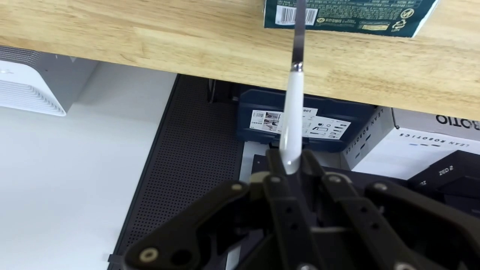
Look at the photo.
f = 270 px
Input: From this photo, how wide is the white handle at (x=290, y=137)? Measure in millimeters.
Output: 11 millimeters
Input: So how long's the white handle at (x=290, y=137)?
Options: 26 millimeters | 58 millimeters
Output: 58 millimeters
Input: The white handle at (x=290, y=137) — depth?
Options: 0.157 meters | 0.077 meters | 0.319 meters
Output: 0.157 meters
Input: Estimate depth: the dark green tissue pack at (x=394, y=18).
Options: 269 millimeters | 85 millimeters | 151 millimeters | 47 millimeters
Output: 269 millimeters
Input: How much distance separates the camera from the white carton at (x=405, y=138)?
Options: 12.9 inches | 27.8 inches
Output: 27.8 inches
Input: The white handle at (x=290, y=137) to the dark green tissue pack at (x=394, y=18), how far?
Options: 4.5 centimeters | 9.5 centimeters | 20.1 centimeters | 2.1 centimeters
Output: 20.1 centimeters
